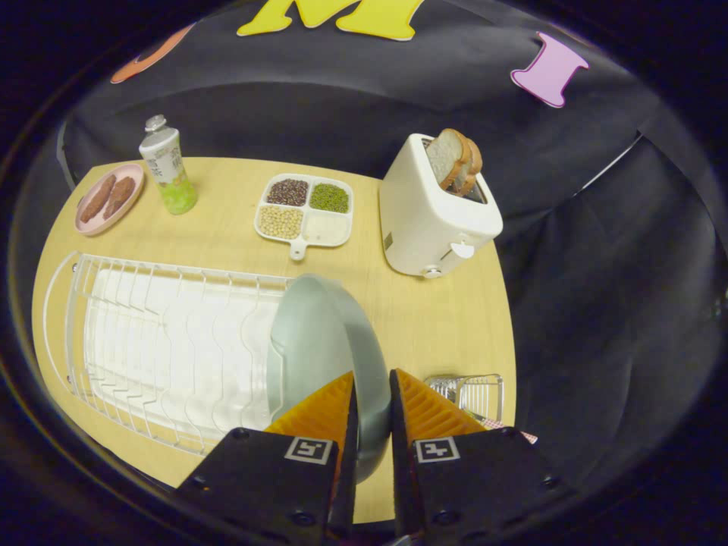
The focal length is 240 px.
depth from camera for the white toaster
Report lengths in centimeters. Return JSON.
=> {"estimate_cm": 29.4}
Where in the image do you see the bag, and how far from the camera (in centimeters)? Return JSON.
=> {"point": null, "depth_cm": null}
